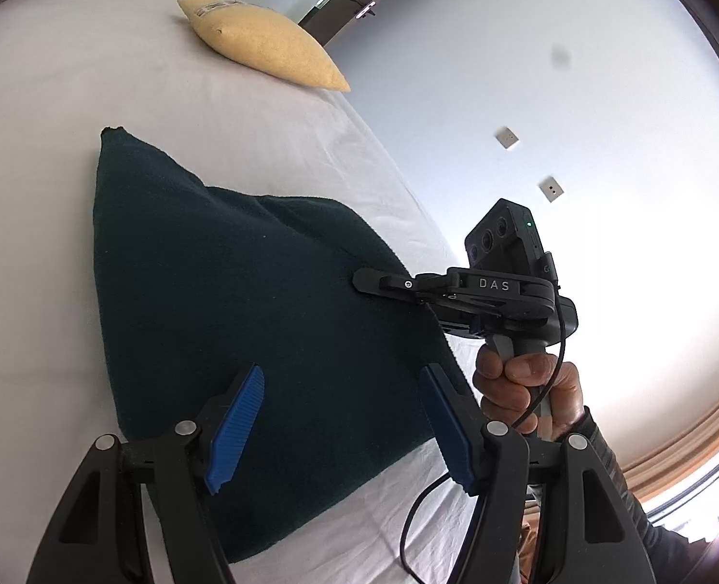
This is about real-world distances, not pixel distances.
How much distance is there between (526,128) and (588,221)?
0.666m

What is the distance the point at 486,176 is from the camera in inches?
62.87

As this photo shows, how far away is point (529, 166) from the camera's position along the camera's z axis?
1446mm

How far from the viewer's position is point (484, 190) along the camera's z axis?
1620mm

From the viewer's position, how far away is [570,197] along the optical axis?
4.419 feet

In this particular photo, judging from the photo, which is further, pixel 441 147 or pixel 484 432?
pixel 441 147

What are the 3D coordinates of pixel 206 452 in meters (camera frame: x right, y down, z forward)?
(-0.041, 0.044, 0.065)

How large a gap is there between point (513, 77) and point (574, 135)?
1.791 feet

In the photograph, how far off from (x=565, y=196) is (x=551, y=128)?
433 mm

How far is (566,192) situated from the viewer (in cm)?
135.6

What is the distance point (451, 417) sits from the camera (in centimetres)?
8.8

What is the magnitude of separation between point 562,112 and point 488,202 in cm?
82.8

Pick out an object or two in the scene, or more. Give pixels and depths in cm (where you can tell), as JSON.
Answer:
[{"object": "wall", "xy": [543, 102], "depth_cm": 129.3}, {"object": "dark green knitted garment", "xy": [233, 319]}, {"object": "white bed", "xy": [83, 76]}, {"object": "yellow pillow", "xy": [262, 42]}]

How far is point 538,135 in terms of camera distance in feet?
4.497

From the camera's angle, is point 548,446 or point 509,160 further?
point 509,160

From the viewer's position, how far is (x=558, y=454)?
0.215 feet

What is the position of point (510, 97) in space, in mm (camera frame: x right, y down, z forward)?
(977, -1227, 1401)

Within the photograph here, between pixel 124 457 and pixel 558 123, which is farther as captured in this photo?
pixel 558 123
